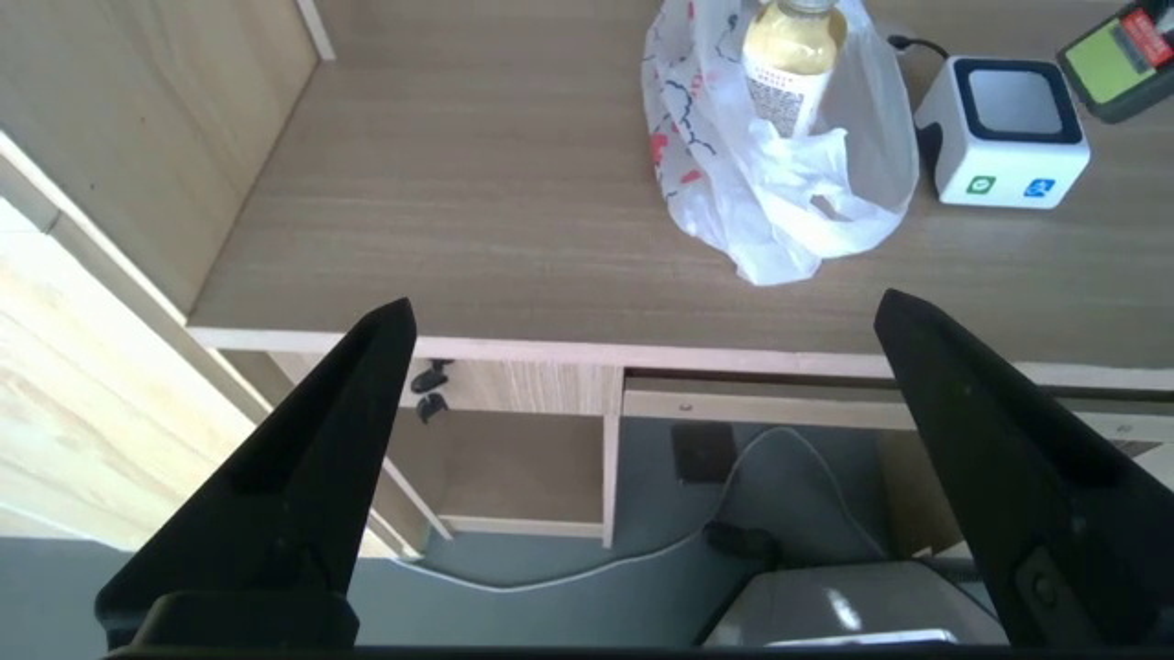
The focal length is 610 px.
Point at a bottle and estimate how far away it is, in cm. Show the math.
Location: (793, 48)
Edges: (745, 68), (831, 68)
Span in pixels = 831 - 745 = 86 px
Real span ≈ 5.3 cm
Depth = focal length * real span / span in pixels = 610 * 5.3 / 86 = 37.6 cm
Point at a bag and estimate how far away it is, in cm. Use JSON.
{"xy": [793, 202], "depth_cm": 35.6}
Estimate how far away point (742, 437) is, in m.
1.120
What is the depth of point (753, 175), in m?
0.371
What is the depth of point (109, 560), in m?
1.028
